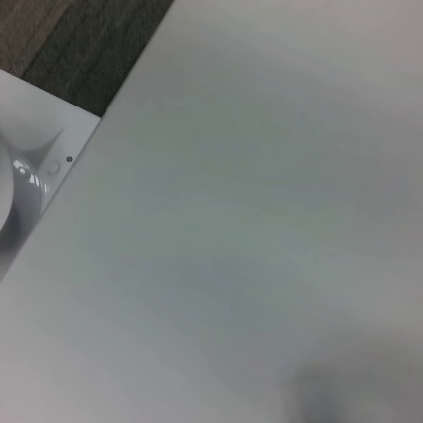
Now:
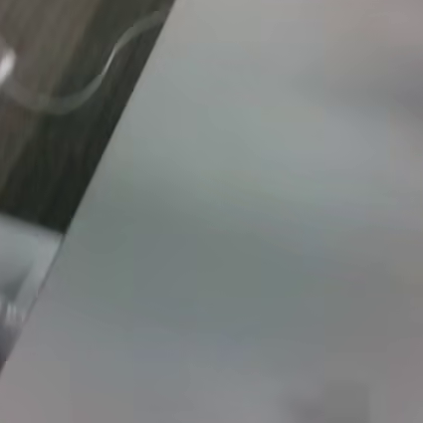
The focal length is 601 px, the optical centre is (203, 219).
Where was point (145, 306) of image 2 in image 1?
[191, 193]
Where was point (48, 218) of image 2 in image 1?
[79, 92]
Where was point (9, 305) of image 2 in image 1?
[32, 175]
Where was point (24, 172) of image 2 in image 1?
[60, 39]
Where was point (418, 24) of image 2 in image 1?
out of view
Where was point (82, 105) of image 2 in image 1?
out of view
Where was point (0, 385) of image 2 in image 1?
[21, 254]
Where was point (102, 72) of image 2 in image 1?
out of view
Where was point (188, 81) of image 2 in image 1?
out of view
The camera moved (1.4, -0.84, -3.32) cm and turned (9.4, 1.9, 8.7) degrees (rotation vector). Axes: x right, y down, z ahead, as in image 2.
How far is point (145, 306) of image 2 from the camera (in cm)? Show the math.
In image 1: (191, 193)
Lens distortion: small
With the camera's turn undone = (191, 193) rotated by (-9.4, -1.9, -8.7) degrees = (175, 295)
Shift in x = 175 - 145 = 30 px
Pixels from centre = 175 - 203 = -28 px
Depth = (focal length · move right - pixels from centre · move ahead) / shift = (601 · 1.4 - (-28) · (-3.32)) / 30 = (841.4 - 92.96) / 30 = 748.44 / 30 = 24.9 cm
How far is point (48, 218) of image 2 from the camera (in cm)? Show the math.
In image 1: (79, 92)
Lens distortion: small
With the camera's turn undone = (79, 92) rotated by (-9.4, -1.9, -8.7) degrees = (50, 213)
Shift in y = 213 - 218 = -5 px, too small to triangulate
Depth by eye ≈ 114.4 cm
